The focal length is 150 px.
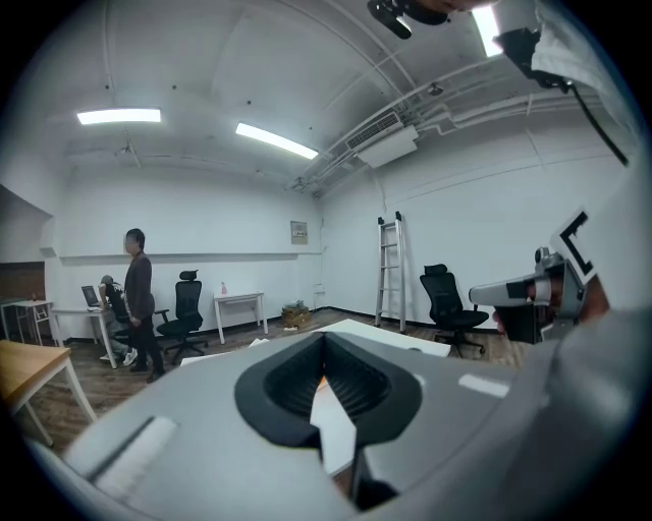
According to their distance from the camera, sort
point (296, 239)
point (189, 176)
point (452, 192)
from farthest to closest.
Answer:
1. point (296, 239)
2. point (189, 176)
3. point (452, 192)

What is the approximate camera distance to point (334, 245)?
3148 millimetres

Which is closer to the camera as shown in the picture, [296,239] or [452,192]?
[452,192]

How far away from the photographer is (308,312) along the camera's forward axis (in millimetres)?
2847

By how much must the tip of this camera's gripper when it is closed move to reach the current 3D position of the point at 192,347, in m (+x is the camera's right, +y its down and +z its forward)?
(-1.563, 1.019, 1.283)

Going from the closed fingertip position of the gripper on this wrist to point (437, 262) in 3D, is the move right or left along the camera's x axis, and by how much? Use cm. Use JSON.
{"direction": "right", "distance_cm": 154.1}

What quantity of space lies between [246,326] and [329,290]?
179.4cm

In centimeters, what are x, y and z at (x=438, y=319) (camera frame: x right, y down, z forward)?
(123.2, 61.6, 130.1)

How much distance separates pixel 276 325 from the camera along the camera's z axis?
2506 millimetres

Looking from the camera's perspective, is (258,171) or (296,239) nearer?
(258,171)

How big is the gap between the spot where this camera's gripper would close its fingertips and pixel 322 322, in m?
2.713

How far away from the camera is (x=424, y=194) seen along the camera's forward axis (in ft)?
5.981

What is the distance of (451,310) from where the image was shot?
1.363 metres

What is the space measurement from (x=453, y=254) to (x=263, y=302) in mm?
2709

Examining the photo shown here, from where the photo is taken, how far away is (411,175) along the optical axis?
1.932 meters

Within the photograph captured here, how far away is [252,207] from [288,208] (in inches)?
29.20

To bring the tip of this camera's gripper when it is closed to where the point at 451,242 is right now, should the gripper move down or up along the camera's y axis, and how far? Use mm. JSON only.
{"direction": "up", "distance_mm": 272}

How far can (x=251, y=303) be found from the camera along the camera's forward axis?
2.495 m

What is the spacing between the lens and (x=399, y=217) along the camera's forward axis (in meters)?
2.016

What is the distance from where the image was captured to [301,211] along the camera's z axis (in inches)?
124.28

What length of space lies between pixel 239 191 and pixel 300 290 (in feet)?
7.177

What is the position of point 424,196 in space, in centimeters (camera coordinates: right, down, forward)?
(146.7, -88.7, 182.3)

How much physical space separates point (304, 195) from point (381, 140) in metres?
1.970

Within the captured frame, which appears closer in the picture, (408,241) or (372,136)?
(372,136)

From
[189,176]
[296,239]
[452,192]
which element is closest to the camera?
[452,192]

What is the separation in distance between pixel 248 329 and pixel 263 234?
166.7 centimetres

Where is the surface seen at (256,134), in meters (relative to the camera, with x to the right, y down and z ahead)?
(-0.708, -1.400, 1.359)
